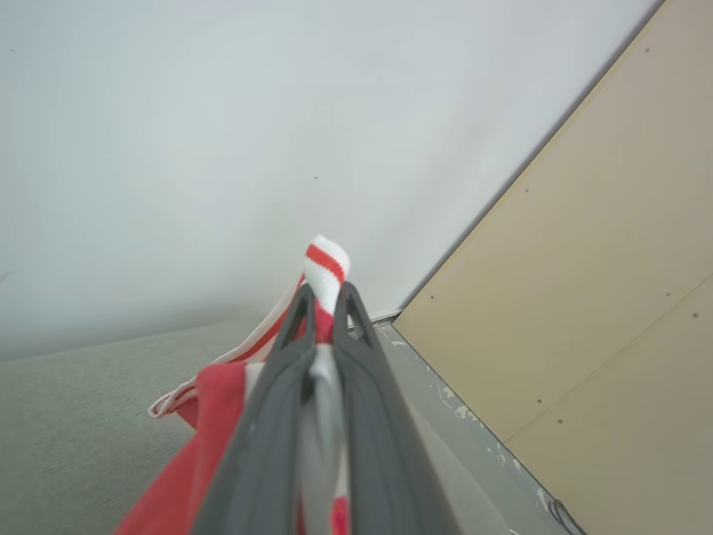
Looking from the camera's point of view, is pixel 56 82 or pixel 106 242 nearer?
pixel 56 82

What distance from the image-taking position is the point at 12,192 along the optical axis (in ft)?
1.03

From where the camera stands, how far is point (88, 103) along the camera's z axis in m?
0.32

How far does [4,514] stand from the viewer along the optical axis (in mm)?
229

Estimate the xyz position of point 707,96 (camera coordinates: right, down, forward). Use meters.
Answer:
(0.669, -0.327, 0.727)

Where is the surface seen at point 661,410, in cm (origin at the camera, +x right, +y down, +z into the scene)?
(62.8, 29.5, 76.6)

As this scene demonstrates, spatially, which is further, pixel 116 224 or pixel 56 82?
pixel 116 224

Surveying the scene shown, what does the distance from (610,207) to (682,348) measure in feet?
1.04

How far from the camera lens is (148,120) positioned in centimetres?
35.4

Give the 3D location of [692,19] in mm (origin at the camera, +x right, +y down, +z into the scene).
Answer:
(661, -488, 743)

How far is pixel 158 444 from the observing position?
0.940 feet

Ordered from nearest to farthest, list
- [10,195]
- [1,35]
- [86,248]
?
1. [1,35]
2. [10,195]
3. [86,248]

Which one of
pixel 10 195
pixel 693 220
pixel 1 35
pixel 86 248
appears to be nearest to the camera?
pixel 1 35

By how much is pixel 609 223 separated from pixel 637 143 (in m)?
0.17

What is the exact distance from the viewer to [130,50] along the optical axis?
310 mm

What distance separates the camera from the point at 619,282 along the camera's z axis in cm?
81.7

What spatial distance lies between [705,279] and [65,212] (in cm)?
105.8

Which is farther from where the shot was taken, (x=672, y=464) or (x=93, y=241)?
(x=672, y=464)

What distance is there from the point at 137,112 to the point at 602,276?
922mm

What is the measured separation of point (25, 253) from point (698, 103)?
1.12 meters

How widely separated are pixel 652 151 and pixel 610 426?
0.59 meters

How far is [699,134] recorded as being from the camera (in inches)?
28.87

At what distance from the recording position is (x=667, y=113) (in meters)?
0.77
